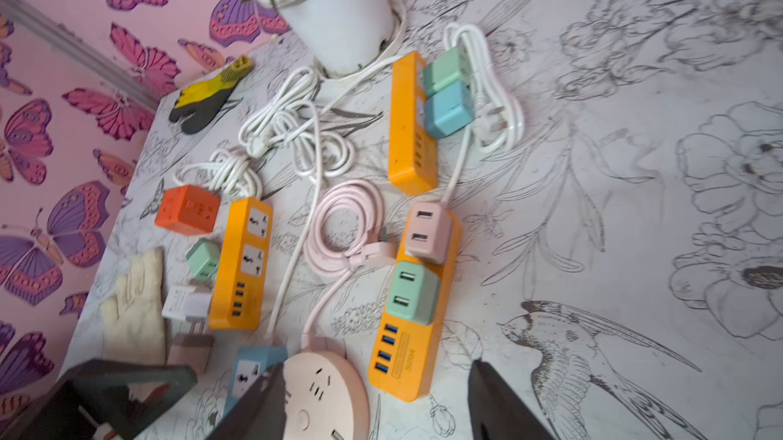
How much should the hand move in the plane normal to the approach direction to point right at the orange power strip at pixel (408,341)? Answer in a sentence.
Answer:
Shift 0.027 m right and 0.119 m down.
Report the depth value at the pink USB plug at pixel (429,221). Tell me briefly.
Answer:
Roughly 0.234 m.
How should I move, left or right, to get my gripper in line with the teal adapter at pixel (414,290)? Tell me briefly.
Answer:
Looks like right.
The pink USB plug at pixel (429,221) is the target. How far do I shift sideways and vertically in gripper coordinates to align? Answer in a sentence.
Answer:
Shift 0.040 m right and 0.022 m down.
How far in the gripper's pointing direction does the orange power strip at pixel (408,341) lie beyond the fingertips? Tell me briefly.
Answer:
0.120 m from the fingertips.
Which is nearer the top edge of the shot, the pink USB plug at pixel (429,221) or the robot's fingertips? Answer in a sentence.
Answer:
The pink USB plug at pixel (429,221) is nearer the top of the shot than the robot's fingertips.
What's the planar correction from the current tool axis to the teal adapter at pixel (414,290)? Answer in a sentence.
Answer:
It's 0.028 m right and 0.060 m down in the gripper's frame.
